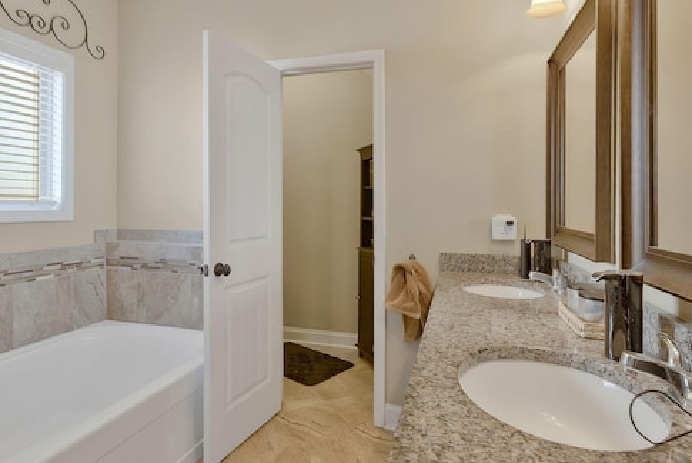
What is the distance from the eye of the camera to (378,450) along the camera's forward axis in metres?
2.04

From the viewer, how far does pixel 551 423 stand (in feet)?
2.85

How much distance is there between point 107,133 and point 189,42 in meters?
0.78

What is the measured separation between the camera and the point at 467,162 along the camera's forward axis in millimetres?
2046

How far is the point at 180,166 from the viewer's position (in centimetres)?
249

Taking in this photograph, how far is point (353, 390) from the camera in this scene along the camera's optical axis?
2.67 meters

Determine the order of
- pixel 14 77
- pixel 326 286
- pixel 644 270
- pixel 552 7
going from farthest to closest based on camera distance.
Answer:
pixel 326 286 → pixel 14 77 → pixel 552 7 → pixel 644 270

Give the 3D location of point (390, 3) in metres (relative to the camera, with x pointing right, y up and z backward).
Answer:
(0.24, 1.23, -2.10)

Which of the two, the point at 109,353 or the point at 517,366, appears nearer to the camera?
the point at 517,366

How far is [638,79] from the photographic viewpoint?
0.95 metres

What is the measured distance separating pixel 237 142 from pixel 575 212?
5.00 feet

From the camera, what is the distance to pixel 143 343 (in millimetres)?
2355

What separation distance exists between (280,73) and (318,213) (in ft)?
4.79

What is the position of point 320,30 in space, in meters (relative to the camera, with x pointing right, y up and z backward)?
(-0.15, 1.13, -2.20)

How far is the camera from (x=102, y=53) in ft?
8.09

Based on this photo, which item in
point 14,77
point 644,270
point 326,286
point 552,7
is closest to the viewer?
point 644,270

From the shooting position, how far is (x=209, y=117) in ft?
5.76

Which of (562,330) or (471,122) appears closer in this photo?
(562,330)

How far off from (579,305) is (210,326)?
145 centimetres

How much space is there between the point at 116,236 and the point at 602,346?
2680 mm

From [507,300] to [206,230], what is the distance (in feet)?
4.16

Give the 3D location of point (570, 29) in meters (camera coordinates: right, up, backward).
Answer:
(0.85, 0.77, -1.49)

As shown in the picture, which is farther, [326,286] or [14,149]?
[326,286]
